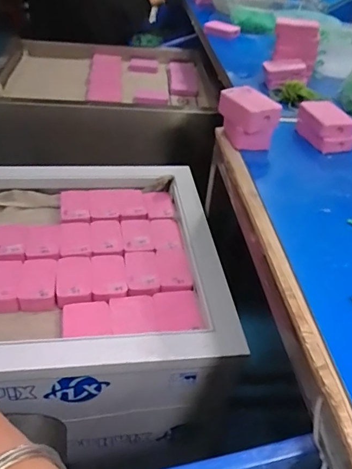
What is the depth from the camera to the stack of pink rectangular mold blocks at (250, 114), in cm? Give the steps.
Edges: (248, 86), (248, 150)
Real span parallel to the image plane: about 8.1 cm
Apparent span = 150 - 86 = 64 px
Focal length: about 430 px
Depth = focal length * real span / apparent span = 430 * 8.1 / 64 = 54.4 cm
